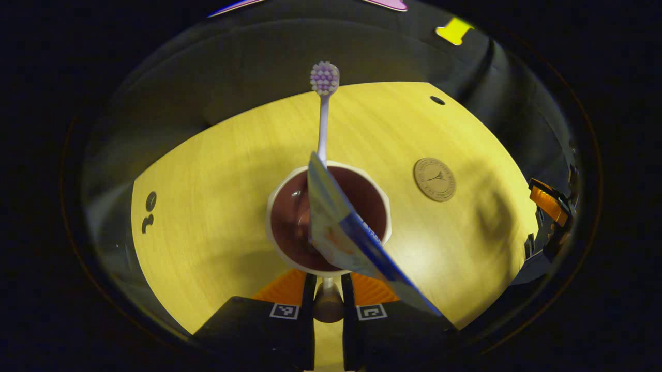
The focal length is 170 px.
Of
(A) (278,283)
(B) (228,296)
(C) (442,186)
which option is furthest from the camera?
(C) (442,186)

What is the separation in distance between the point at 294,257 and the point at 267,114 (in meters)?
0.333

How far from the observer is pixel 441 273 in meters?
0.187

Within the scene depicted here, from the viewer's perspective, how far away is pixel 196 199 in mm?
224

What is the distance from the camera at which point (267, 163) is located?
0.259 m

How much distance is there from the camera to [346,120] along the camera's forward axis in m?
0.306

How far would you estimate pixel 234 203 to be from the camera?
226 mm

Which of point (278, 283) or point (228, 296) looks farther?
point (228, 296)

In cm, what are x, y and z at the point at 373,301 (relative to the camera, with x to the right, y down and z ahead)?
(2.4, 7.2, 7.1)

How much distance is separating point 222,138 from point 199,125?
0.276ft

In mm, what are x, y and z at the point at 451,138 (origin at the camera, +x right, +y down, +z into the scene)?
(311, -151, 323)

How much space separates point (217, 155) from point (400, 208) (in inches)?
13.54

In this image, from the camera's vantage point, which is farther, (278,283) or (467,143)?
(467,143)

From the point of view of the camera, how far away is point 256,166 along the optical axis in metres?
0.255

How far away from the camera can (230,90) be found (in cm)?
22.3

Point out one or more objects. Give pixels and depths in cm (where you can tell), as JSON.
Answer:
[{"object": "blue-and-white toothpaste tube", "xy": [344, 232]}, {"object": "round tan coaster", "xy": [434, 180], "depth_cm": 26.0}]

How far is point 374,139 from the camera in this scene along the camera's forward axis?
0.948ft

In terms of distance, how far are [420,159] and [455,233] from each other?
0.169m
